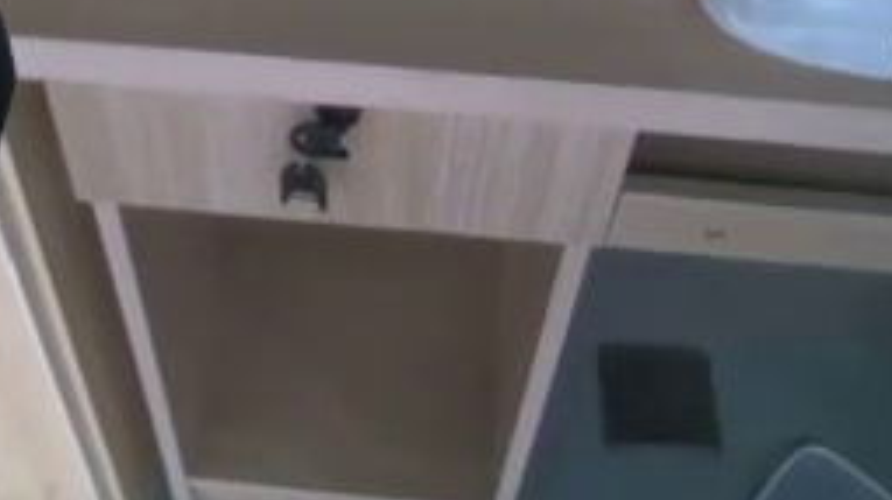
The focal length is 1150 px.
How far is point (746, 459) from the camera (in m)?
1.091
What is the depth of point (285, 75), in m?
0.519
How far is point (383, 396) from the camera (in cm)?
100.5
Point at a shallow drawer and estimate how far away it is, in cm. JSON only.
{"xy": [473, 176], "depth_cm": 58.1}
